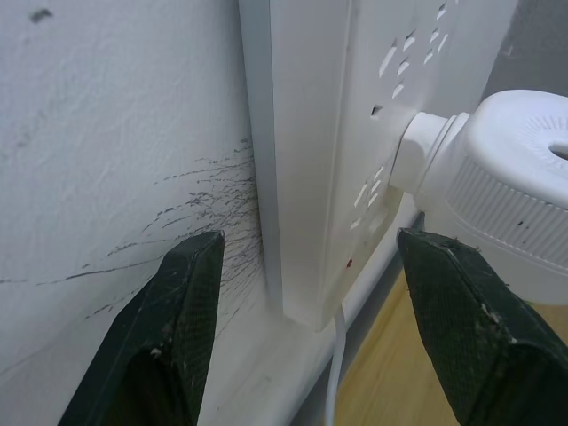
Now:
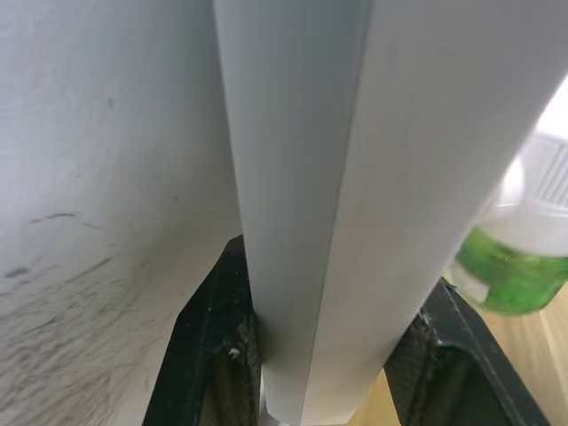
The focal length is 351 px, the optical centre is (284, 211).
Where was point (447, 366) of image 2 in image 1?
on the gripper
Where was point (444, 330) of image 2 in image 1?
on the gripper
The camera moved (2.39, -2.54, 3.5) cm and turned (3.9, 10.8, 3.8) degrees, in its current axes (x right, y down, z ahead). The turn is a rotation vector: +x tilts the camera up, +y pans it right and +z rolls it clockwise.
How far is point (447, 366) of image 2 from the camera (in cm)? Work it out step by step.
In image 1: it moves with the camera, so can't triangulate
Depth ≈ 5.8 cm
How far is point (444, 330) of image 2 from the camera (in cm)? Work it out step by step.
In image 1: it moves with the camera, so can't triangulate
Depth ≈ 5.9 cm
